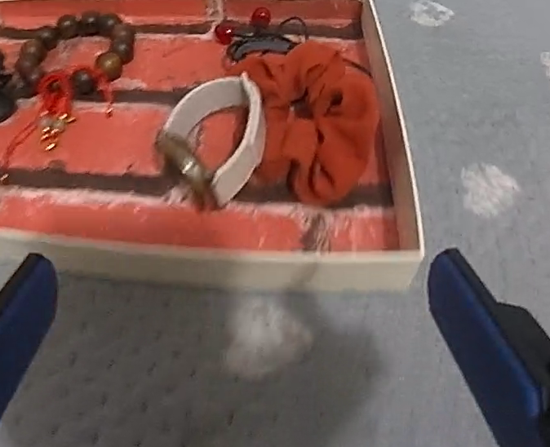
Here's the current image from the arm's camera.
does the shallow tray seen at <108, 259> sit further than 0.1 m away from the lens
yep
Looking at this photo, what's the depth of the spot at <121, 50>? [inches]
13.0
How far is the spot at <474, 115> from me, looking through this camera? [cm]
31.6
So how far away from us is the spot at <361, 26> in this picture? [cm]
37.4
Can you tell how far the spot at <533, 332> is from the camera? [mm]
87
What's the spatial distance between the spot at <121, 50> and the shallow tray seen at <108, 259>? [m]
0.178
